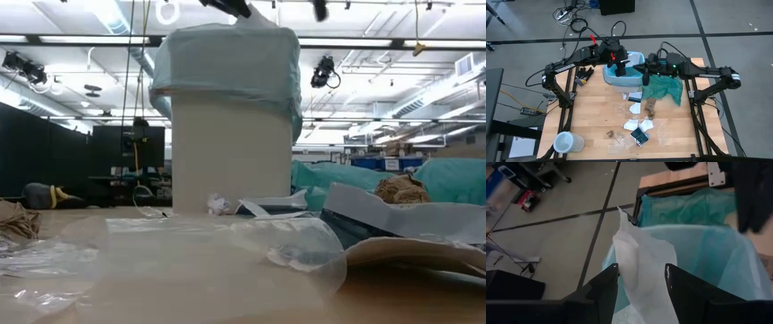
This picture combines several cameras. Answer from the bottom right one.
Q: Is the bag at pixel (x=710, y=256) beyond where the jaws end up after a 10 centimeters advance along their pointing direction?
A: no
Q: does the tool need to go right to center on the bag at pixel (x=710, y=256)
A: yes
